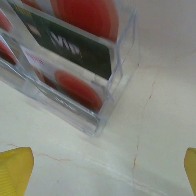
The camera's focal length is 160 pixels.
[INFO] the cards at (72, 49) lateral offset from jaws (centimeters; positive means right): -3
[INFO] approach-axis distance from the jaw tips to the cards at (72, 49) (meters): 0.06
